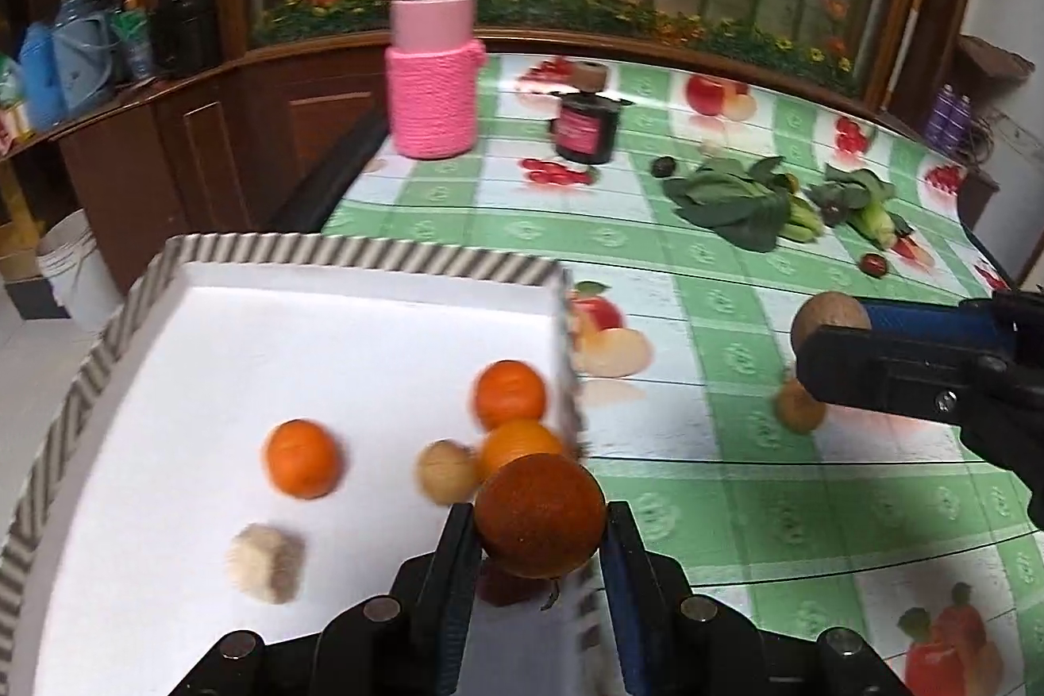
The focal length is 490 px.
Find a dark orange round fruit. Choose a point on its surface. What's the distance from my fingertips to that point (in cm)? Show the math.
Where the fingertips would meet: pixel (537, 516), depth ≈ 13.1 cm
Dark orange round fruit: pixel (542, 508), depth ≈ 10.4 cm
Forward = object depth - fingertip depth = 10.4 - 13.1 = -2.7 cm
Right of the fingertips ≈ 0.1 cm
Down from the fingertips ≈ -0.9 cm
Straight-line distance = sqrt(forward^2 + right^2 + down^2) = sqrt((-2.7)^2 + 0.1^2 + (-0.9)^2) = 2.8 cm
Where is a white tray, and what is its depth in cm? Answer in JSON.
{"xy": [237, 336], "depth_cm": 21.7}
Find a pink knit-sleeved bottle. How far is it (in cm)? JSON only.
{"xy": [436, 56], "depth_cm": 31.0}
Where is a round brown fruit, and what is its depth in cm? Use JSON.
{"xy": [833, 307], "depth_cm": 10.5}
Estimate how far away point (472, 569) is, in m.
0.102
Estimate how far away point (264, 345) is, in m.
0.217
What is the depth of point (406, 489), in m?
0.186
